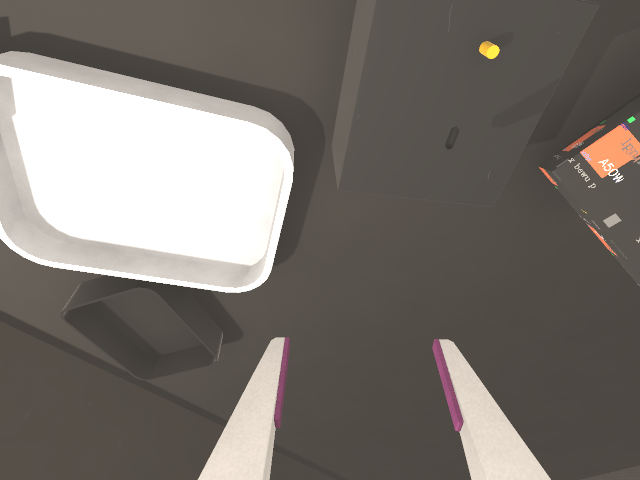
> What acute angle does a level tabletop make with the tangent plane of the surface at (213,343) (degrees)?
89
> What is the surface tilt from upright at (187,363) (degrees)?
0
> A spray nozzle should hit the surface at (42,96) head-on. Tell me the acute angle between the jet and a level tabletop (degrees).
90
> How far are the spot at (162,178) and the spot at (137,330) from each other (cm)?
19
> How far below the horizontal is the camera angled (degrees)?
51
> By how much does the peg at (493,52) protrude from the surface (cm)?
1
